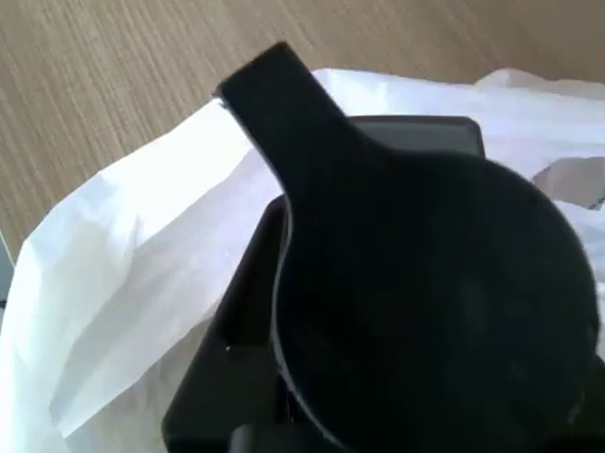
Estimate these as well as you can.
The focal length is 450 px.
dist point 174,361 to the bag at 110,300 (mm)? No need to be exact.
48 mm

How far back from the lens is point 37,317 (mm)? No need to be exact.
160 mm

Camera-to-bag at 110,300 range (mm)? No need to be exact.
185 mm

